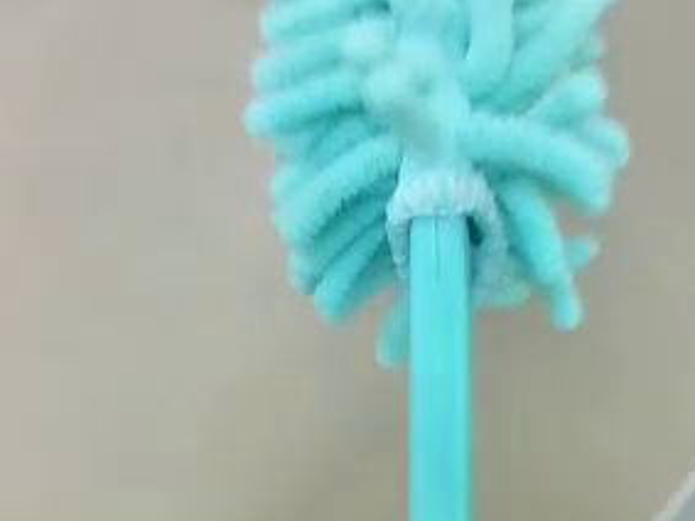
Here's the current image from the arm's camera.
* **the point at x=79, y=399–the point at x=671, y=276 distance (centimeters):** 29.7
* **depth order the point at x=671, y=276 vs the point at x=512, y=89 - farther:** point at x=671, y=276
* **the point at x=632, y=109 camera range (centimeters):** 42.4
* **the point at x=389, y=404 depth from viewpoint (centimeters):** 41.5
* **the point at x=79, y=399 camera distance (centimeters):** 41.5
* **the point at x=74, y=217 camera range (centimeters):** 41.9
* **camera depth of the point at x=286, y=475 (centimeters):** 41.4
